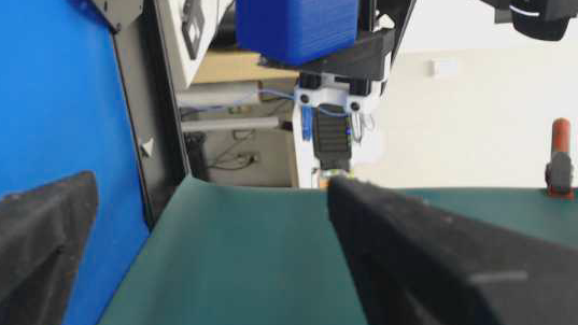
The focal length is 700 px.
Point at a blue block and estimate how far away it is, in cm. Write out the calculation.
Pixel: (296, 11)
Edge pixels: (236, 12), (358, 9)
Apparent size = √((358 − 236)² + (12 − 9)²) = 122 px
Physical size ≈ 5.3 cm
Depth = focal length × physical size ÷ apparent size = 700 × 5.3 ÷ 122 = 30.4 cm
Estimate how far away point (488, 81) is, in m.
3.15
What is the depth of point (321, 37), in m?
0.30
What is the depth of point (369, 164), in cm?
334.4
